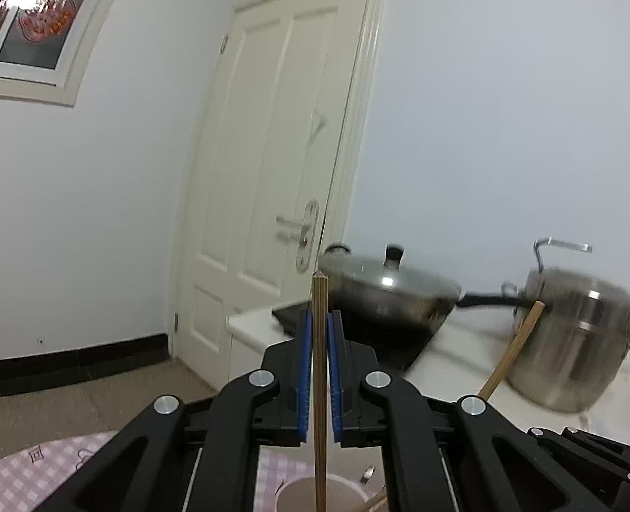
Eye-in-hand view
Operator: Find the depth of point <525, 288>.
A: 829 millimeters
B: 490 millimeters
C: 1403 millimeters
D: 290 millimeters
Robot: B
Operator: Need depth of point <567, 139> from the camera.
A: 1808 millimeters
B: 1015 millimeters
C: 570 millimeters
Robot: C
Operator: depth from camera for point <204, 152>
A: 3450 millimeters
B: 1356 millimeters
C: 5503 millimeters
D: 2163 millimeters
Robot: B
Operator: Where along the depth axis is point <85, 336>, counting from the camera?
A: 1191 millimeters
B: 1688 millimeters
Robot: A
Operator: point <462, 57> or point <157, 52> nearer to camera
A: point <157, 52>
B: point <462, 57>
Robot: B
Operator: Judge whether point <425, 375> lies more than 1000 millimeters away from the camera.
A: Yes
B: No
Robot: B
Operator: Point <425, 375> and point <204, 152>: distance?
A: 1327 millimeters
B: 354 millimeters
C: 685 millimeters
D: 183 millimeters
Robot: A
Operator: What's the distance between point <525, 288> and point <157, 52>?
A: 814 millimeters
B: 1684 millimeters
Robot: B
